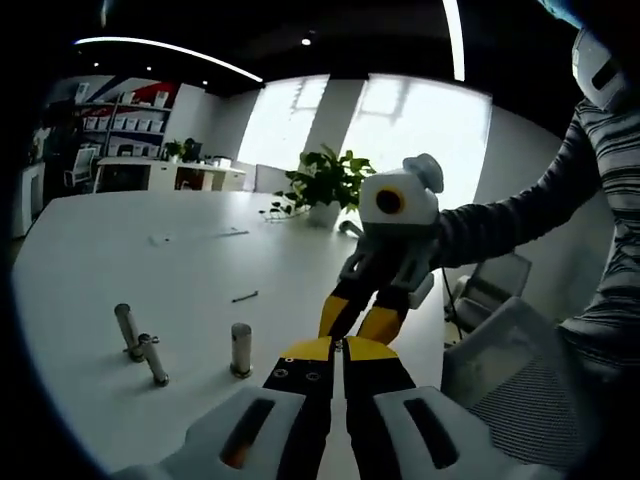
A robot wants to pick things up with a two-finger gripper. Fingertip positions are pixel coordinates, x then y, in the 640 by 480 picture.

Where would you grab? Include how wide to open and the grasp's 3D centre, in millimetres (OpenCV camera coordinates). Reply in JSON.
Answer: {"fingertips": [[221, 347], [261, 352]], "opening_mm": 41, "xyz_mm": [-92, 105, 176]}

